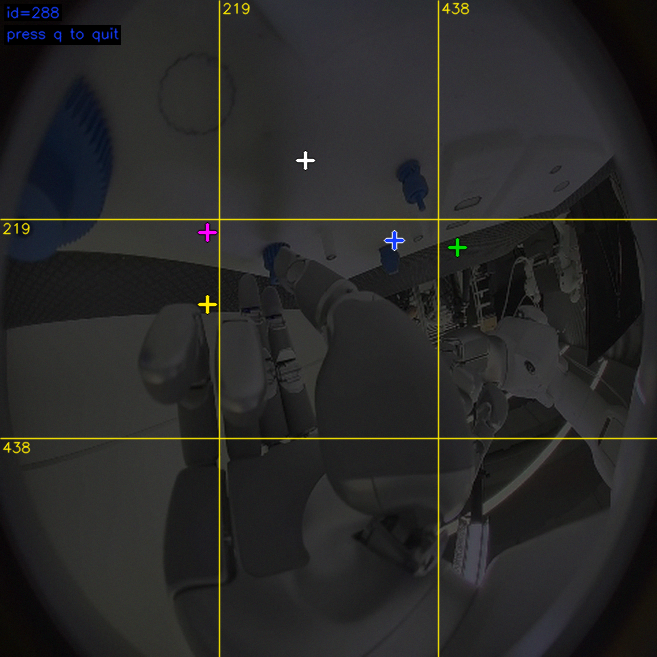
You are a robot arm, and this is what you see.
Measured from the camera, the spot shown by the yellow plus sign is 0.22 m away.
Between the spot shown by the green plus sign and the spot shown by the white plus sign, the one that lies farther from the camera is the spot shown by the green plus sign.
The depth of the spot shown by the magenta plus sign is 0.09 m.
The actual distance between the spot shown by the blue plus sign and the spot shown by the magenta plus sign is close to 0.17 m.
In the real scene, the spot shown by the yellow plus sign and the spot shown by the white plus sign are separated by 0.21 m, point to point.
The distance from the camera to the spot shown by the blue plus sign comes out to 0.18 m.
